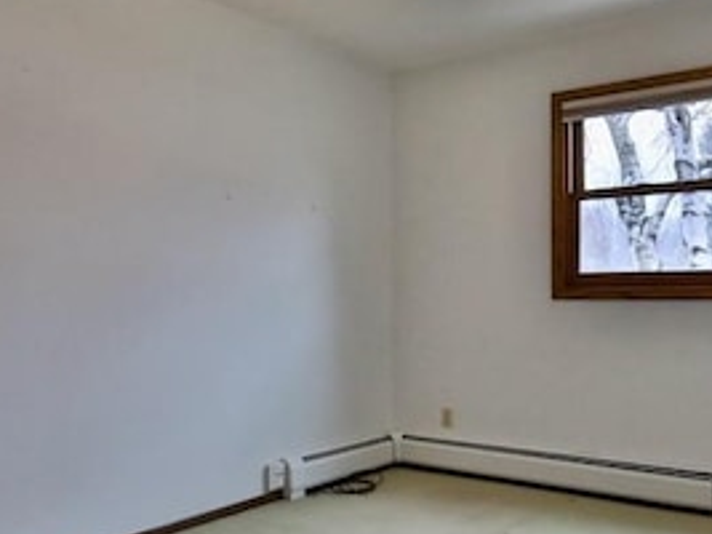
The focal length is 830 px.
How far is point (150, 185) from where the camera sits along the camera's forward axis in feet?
11.6

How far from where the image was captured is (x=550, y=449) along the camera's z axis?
4.29 metres

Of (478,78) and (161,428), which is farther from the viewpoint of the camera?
(478,78)

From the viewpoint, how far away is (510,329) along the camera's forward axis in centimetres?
448

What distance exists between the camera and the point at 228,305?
3.86 meters

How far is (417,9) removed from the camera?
12.7 ft

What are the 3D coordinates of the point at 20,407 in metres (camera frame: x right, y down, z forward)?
(-1.23, 0.52, 3.01)

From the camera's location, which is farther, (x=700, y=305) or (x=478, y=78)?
(x=478, y=78)

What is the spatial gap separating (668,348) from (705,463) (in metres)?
0.56

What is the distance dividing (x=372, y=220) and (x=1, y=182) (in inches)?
88.7

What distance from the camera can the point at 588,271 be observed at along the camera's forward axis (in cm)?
424

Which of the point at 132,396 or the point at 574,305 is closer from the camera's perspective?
the point at 132,396

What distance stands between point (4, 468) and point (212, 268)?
1.26m

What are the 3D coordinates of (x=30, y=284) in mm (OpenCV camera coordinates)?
(-1205, 70, 3077)

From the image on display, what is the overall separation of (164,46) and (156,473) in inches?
71.7

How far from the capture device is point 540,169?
4.42 m

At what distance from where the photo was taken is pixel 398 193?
4.94m

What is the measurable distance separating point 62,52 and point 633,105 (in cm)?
259

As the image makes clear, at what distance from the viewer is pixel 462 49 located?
4.53 metres

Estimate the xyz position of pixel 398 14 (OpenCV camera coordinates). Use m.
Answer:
(0.20, -1.16, 3.96)

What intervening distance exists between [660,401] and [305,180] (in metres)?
2.08
